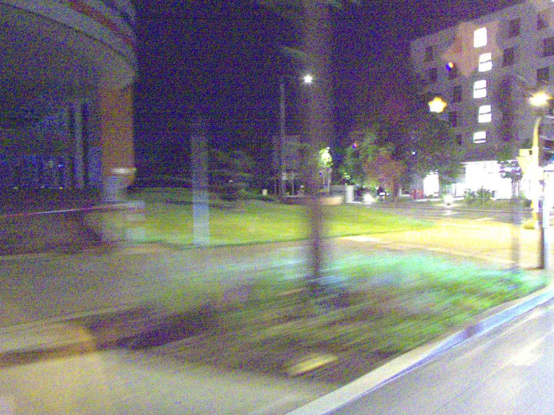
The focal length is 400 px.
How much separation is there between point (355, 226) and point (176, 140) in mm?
70721

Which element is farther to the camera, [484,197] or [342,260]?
[484,197]

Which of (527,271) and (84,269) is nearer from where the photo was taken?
(84,269)

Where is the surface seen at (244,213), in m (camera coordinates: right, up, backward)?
(-1.20, -0.22, -14.89)

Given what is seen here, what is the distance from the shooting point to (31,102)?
154 feet

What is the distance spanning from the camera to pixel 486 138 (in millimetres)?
45326

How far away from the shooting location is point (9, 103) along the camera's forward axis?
47940 mm

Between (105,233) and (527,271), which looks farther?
(105,233)

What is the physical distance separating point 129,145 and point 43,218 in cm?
3076

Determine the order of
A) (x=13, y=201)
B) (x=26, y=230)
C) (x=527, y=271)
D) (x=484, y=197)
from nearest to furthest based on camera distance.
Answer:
(x=527, y=271) < (x=26, y=230) < (x=13, y=201) < (x=484, y=197)

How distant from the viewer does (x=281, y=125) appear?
30.9 m

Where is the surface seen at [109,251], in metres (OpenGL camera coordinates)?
(-3.40, -0.86, -8.23)

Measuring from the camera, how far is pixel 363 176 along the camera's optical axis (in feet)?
136

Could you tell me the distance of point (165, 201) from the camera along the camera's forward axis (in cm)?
1689

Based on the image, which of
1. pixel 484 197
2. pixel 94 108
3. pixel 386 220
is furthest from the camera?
pixel 94 108

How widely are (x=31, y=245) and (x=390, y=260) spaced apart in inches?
291

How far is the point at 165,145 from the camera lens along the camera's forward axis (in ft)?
260

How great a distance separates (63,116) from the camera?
1995 inches

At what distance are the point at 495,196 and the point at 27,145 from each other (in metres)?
52.7

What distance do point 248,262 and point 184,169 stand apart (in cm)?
6291

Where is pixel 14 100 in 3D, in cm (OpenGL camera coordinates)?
(-2977, 1174, -4568)

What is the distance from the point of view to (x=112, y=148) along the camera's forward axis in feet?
133

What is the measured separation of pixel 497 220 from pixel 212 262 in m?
19.9
